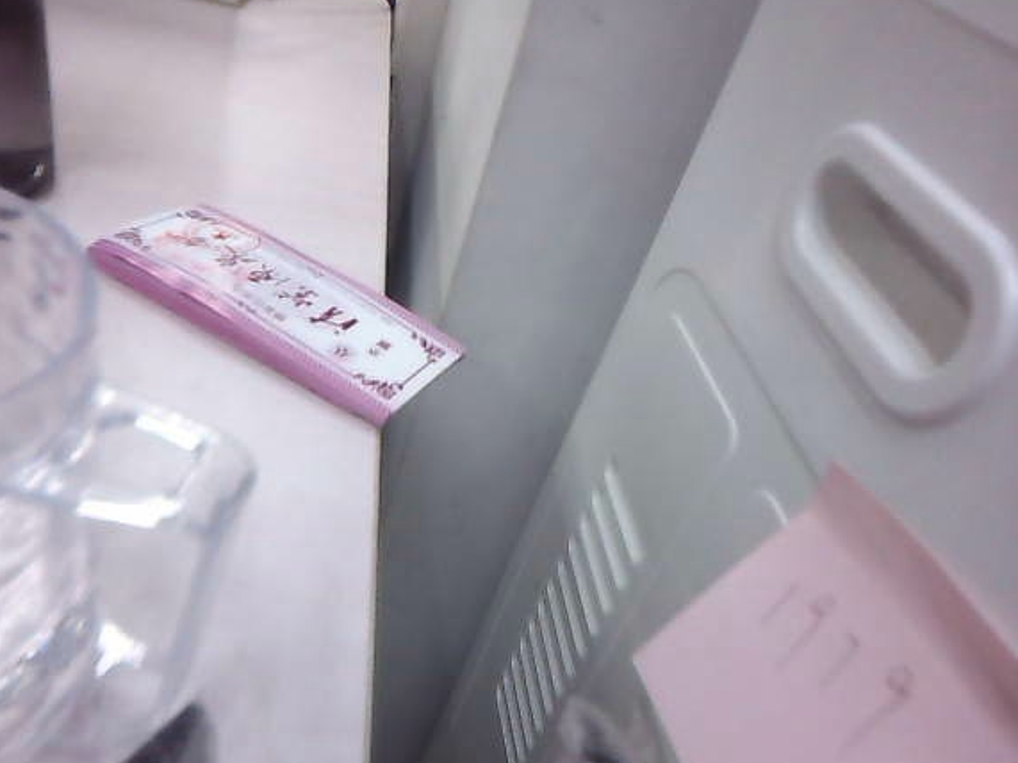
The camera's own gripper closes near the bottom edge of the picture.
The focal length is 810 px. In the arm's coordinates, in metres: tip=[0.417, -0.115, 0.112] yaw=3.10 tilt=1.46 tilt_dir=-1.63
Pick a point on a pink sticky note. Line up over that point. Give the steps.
Pink sticky note: at (833, 690)
Spot straight below the gripper: below the picture
Gap right in the picture ≈ 0.096 m
Gap up in the picture ≈ 0.050 m
Picture right, in the arm's axes = (cos(yaw), sin(yaw)) = (cos(3.10), sin(3.10)) = (-0.999, 0.042)
Picture up, in the arm's axes = (-sin(yaw), cos(yaw)) = (-0.042, -0.999)
Move = gap right * picture right + gap up * picture up = 0.096 * (-0.999, 0.042) + 0.050 * (-0.042, -0.999) = (-0.098, -0.046) m
New position = tip + move = (0.417, -0.115) + (-0.098, -0.046) = (0.319, -0.161) m
Distance to move = sqrt((-0.098)^2 + (-0.046)^2) = 0.108 m
Lined up already (within 0.02 m)? 0.108 >= 0.02, so no
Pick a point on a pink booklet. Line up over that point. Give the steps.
Pink booklet: at (287, 307)
Spot straight below the gripper: below the picture
Gap right in the picture ≈ -0.046 m
Gap up in the picture ≈ 0.205 m
Picture right, in the arm's axes = (cos(yaw), sin(yaw)) = (cos(3.10), sin(3.10)) = (-0.999, 0.042)
Picture up, in the arm's axes = (-sin(yaw), cos(yaw)) = (-0.042, -0.999)
Move = gap right * picture right + gap up * picture up = -0.046 * (-0.999, 0.042) + 0.205 * (-0.042, -0.999) = (0.037, -0.207) m
New position = tip + move = (0.417, -0.115) + (0.037, -0.207) = (0.454, -0.322) m
Distance to move = sqrt(0.037^2 + (-0.207)^2) = 0.210 m
Lined up already (within 0.02 m)? 0.210 >= 0.02, so no
